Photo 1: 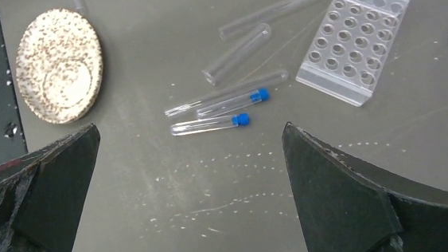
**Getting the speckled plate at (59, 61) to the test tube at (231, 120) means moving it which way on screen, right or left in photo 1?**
right

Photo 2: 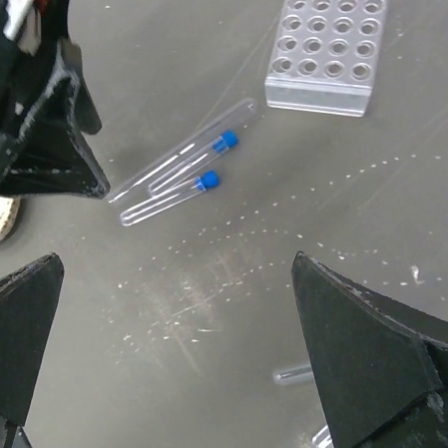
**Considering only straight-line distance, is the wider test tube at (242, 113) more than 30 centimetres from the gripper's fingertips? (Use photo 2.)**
no

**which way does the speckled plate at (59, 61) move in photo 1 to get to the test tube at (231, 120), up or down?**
down

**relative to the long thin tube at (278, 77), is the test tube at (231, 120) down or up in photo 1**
down

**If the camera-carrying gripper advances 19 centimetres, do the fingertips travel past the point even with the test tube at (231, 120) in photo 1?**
yes

